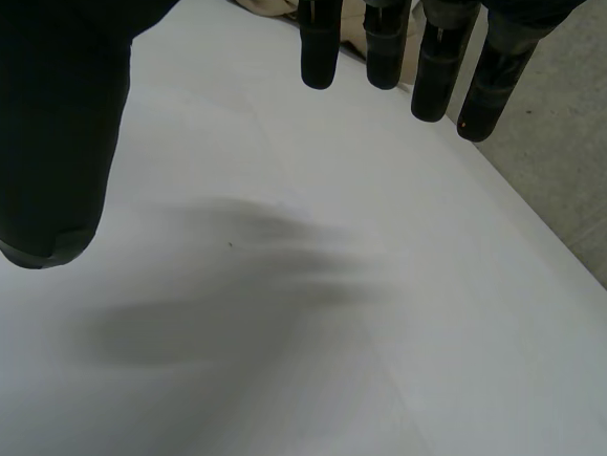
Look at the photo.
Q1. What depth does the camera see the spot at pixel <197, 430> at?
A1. 143mm

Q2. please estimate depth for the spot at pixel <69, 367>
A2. 137mm

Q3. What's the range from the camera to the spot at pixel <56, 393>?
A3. 130mm

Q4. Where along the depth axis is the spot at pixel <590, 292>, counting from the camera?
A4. 522mm

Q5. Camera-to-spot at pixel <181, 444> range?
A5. 137mm

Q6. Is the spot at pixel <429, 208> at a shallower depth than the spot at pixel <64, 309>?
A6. No

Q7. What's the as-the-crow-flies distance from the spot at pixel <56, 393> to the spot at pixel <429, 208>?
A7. 334mm

